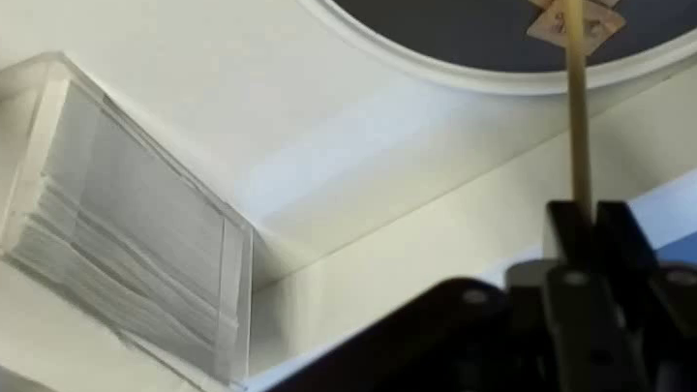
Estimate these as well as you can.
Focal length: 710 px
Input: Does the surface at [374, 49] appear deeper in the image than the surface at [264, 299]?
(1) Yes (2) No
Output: 2
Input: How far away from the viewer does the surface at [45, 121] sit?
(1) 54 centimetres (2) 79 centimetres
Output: 1
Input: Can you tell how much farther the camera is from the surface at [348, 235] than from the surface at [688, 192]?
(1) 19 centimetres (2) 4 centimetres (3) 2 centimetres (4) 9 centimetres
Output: 1
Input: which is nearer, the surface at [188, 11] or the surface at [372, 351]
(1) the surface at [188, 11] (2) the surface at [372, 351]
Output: 2
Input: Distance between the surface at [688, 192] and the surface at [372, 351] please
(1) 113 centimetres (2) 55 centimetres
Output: 2
